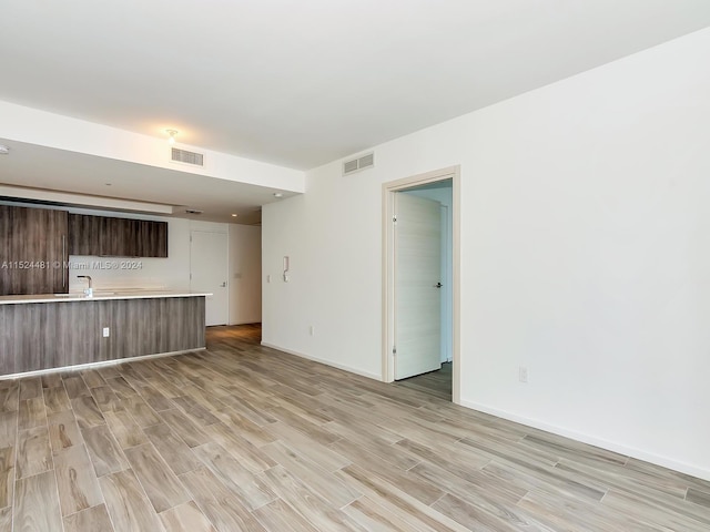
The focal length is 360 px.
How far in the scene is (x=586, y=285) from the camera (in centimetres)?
258

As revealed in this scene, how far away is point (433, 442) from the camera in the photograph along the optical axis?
8.50 feet

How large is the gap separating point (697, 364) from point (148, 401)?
4250 millimetres

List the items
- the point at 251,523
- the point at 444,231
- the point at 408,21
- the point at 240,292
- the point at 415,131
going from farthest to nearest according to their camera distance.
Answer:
the point at 240,292, the point at 444,231, the point at 415,131, the point at 408,21, the point at 251,523

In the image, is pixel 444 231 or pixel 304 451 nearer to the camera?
pixel 304 451

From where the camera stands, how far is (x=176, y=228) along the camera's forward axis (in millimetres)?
7469

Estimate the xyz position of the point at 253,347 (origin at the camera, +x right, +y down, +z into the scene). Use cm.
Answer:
(-167, 134, 589)

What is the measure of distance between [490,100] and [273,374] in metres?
3.68

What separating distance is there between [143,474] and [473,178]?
330 centimetres

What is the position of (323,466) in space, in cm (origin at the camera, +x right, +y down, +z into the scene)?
(-20, 127, 227)

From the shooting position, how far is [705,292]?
214cm

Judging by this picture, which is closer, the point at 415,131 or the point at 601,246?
the point at 601,246

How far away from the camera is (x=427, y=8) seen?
77.6 inches

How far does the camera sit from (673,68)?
7.42ft

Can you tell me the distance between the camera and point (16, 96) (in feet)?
9.78

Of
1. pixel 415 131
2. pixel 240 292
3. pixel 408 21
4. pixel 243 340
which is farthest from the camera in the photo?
pixel 240 292

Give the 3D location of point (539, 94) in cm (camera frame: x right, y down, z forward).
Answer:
(146, -135, 283)

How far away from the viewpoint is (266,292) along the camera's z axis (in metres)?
6.02

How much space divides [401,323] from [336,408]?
1265 mm

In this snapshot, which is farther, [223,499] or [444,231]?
[444,231]

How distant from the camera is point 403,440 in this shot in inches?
103

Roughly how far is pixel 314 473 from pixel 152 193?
4.75 meters

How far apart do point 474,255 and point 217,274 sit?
21.1 feet
